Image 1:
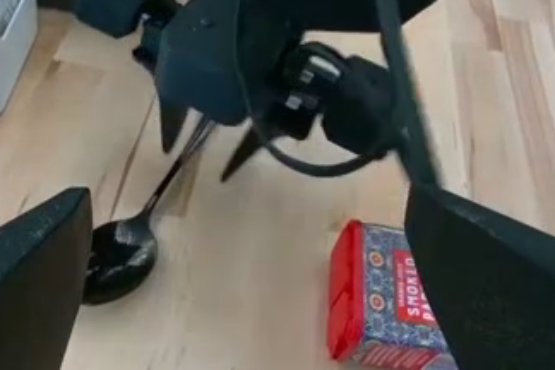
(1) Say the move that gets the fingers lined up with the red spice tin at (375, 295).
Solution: 3.0 inches right / 4.8 inches down
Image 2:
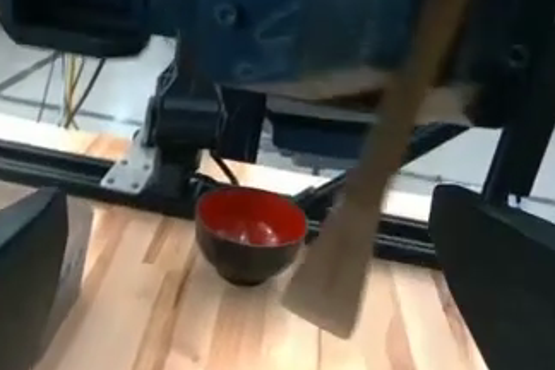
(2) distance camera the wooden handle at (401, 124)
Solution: approximately 4.2 inches
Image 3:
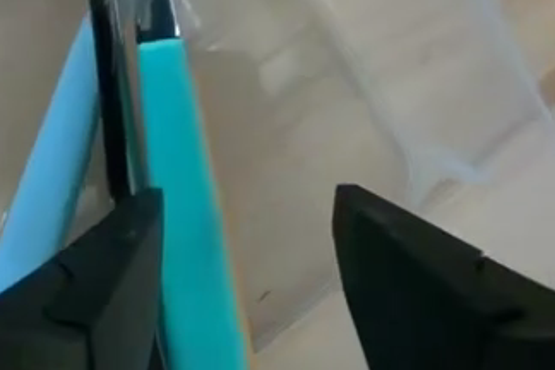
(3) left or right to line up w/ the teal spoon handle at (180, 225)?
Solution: left
